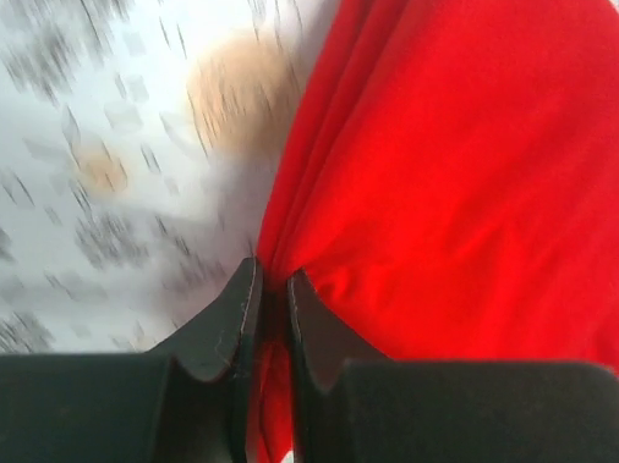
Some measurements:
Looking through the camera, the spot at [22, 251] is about 14 centimeters away.
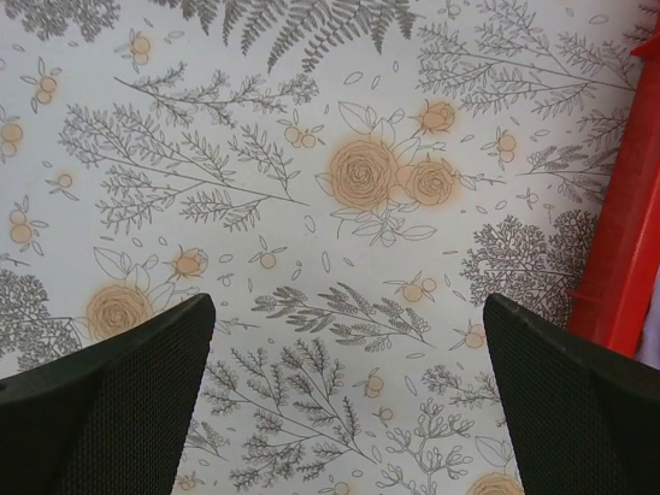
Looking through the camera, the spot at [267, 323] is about 29 centimeters away.
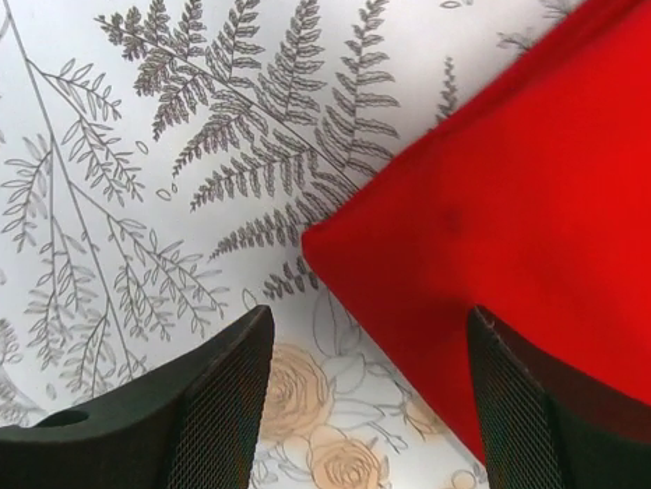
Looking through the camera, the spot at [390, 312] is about 17 centimeters away.
